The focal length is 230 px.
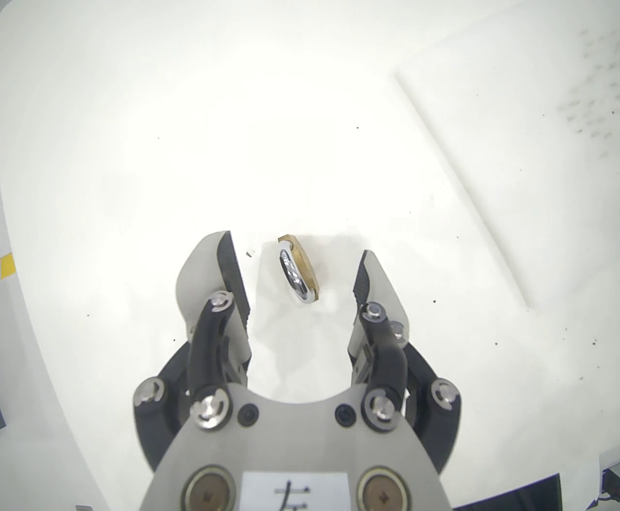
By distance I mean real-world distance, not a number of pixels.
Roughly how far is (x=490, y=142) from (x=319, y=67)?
0.445 feet

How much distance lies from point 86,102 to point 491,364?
1.329ft

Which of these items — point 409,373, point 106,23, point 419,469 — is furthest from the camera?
point 106,23

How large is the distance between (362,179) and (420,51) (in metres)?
0.10

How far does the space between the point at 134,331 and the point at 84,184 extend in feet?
0.46

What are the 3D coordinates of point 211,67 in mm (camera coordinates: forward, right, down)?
(177, -72, -152)

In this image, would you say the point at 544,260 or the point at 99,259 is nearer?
the point at 544,260

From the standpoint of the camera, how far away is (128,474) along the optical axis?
20.9 cm

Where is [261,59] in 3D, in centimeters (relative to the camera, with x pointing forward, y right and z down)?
(17.3, -3.1, -15.3)

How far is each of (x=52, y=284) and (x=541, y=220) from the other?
41.7 cm

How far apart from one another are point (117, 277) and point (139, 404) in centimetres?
17.5

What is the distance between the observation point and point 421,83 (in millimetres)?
160

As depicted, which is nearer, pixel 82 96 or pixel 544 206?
pixel 544 206

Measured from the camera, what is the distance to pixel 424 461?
0.167ft

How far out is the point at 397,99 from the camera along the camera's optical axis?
163 mm

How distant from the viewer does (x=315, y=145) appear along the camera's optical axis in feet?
0.56

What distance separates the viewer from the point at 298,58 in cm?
16.9

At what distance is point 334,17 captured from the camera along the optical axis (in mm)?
164

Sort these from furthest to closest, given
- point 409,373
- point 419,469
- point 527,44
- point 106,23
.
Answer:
1. point 106,23
2. point 527,44
3. point 409,373
4. point 419,469

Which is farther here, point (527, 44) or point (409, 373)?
point (527, 44)

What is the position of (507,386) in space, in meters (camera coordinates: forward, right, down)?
(0.167, 0.159, 0.101)

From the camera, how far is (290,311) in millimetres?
182

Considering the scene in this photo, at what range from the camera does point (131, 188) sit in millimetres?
191
